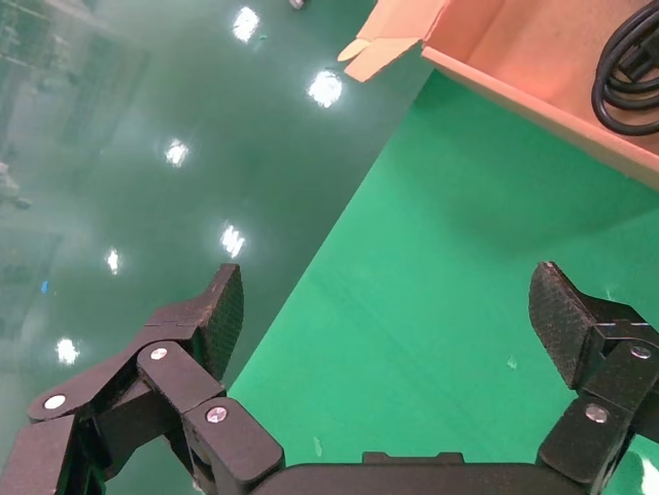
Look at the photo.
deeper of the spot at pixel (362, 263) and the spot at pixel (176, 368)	The spot at pixel (362, 263).
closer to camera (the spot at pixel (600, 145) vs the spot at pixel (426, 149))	The spot at pixel (600, 145).
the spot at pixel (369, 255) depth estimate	38 cm.
